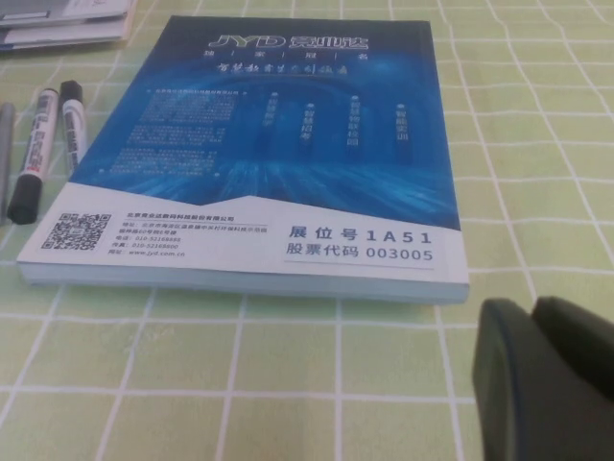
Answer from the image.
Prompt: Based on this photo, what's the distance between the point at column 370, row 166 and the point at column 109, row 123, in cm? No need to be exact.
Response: 17 cm

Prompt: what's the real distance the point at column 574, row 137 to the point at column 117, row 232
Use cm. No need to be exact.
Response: 30 cm

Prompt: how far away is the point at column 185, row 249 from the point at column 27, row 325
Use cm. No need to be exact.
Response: 9 cm

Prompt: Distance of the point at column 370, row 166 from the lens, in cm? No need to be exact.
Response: 32 cm

